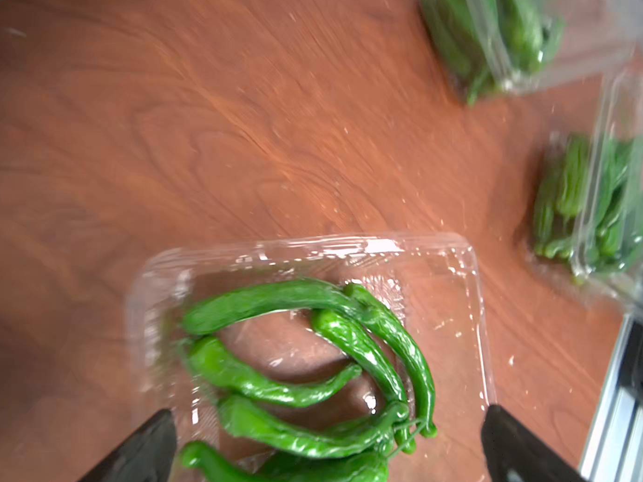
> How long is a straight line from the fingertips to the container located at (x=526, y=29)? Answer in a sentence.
The separation between the fingertips and the container located at (x=526, y=29) measures 27.1 cm.
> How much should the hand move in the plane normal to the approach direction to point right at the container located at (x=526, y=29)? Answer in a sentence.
In gripper coordinates, pointing the fingers straight at the container located at (x=526, y=29) calls for a shift of 14.0 cm right and 11.1 cm up.
